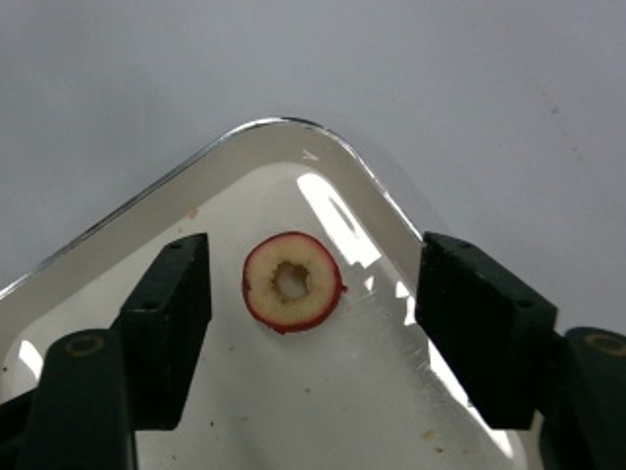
Q: How wide does the cut fruit slice measure?
A: 2.7cm.
Q: How far are the cut fruit slice seen at 294,288 and the tray seen at 337,396 from each other?
A: 3.8cm.
Q: For this image, determine the depth of the cut fruit slice.
A: 12.5cm.
Q: please estimate depth for the tray
A: 13.2cm.
